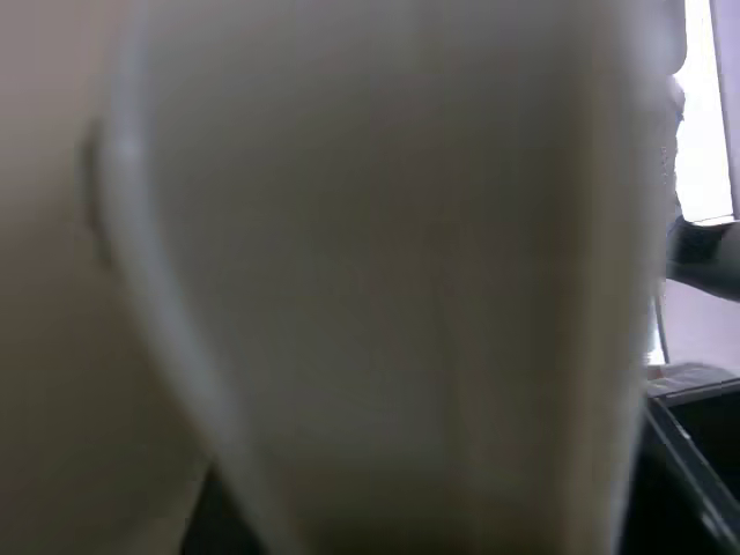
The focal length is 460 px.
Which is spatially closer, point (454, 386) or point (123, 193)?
point (454, 386)

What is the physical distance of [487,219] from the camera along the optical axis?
0.108 meters

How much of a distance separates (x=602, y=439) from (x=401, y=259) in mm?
55

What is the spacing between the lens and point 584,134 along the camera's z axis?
139 mm

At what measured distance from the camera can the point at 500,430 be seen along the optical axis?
0.300 ft

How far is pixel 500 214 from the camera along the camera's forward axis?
0.109m

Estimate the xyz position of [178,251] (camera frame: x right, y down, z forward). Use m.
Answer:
(-0.049, -0.007, 0.117)

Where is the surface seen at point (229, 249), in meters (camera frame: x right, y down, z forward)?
(-0.033, -0.007, 0.107)

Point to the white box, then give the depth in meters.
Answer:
[382,278], 0.099 meters

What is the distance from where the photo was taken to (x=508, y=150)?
0.377ft

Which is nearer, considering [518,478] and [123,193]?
[518,478]

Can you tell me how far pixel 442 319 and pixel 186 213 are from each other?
7.0 centimetres

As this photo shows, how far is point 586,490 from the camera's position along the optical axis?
8.5 centimetres

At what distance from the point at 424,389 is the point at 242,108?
8.1 centimetres

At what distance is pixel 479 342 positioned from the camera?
99 mm

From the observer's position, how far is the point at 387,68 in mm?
113
